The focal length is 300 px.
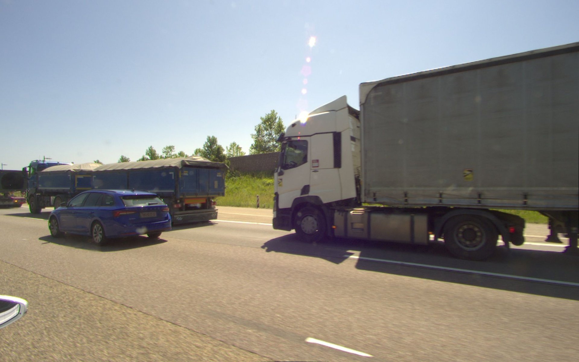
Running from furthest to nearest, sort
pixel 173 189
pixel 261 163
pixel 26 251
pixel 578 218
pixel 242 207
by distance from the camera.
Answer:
pixel 261 163
pixel 242 207
pixel 173 189
pixel 26 251
pixel 578 218

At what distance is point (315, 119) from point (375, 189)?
100 inches

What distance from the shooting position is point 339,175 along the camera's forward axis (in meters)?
7.70

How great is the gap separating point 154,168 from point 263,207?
12223 mm

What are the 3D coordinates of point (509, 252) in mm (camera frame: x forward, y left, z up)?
(6962, -5166, -1480)

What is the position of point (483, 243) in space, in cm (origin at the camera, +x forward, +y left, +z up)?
(632, -414, -117)

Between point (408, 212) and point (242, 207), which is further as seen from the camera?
point (242, 207)

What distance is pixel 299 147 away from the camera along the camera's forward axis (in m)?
9.35

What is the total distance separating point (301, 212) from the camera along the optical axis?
27.3ft

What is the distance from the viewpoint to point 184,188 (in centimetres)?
1163

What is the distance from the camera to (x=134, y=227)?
24.5 ft

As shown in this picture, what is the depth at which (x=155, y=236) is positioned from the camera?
8.98 meters

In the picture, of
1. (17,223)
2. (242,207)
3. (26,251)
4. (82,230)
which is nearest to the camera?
(26,251)

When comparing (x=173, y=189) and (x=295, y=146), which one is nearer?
(x=295, y=146)

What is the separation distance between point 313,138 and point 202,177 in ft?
20.1

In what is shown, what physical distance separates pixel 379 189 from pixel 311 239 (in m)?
2.28

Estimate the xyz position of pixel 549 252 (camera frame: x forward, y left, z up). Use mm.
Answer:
(7001, -6141, -1501)

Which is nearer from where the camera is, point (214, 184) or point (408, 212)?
point (408, 212)

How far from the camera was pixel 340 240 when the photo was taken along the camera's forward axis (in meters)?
8.66

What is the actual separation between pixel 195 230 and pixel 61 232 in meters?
3.94

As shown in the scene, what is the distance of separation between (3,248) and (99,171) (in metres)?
7.71

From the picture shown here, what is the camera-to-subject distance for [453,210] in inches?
265

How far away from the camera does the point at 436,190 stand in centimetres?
641
